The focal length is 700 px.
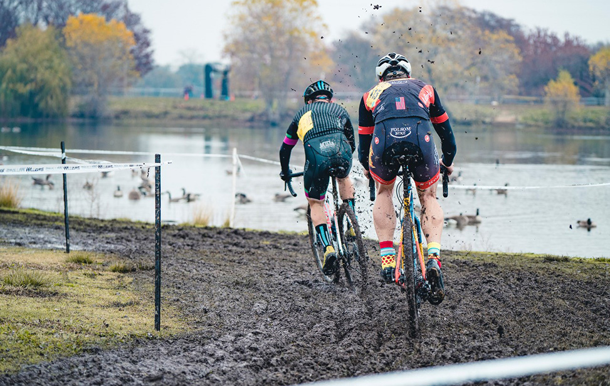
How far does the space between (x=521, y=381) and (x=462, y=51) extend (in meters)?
68.2

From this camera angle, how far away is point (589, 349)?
5.17 m

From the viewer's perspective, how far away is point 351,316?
6.31 meters

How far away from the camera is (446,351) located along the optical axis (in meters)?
5.17

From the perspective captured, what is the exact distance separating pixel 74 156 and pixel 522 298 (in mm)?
24594

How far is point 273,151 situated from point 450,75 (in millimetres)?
28506

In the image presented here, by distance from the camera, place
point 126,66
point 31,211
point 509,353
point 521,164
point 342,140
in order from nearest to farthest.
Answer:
1. point 509,353
2. point 342,140
3. point 31,211
4. point 521,164
5. point 126,66

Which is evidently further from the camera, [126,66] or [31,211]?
[126,66]

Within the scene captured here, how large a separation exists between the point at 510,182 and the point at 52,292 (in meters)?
23.9

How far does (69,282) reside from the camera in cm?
748

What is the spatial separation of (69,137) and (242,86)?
95.7 ft

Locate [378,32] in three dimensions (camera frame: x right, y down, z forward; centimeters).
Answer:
(705, -1529, 6681)

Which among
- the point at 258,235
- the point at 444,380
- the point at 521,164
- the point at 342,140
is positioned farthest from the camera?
the point at 521,164

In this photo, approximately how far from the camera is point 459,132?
206ft

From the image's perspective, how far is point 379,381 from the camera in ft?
9.58

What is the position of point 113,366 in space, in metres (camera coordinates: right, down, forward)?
(-1.33, 1.20, 4.86)

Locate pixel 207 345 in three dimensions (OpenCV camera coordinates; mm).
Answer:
(-760, 1185, 5453)

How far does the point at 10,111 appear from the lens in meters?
64.5

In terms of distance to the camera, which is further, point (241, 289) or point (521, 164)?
point (521, 164)

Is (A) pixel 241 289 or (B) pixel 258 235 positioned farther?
(B) pixel 258 235

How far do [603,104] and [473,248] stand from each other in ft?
228

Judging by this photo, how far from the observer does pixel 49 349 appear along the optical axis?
5.13 meters

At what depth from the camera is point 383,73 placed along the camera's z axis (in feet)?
20.9
